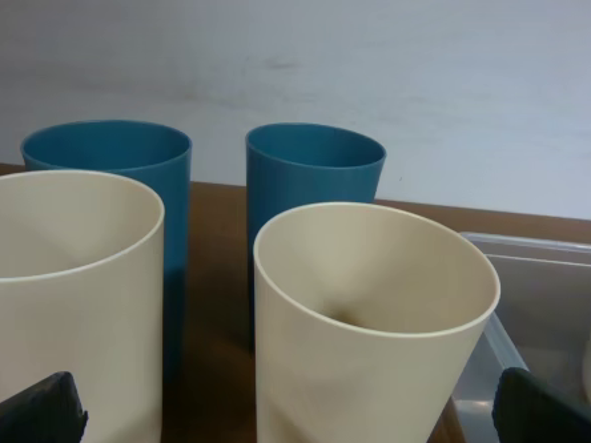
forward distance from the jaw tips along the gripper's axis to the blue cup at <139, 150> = 207 mm
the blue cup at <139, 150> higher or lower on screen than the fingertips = higher
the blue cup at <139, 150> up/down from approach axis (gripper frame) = 1 mm up
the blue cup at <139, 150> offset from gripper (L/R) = 100 mm left
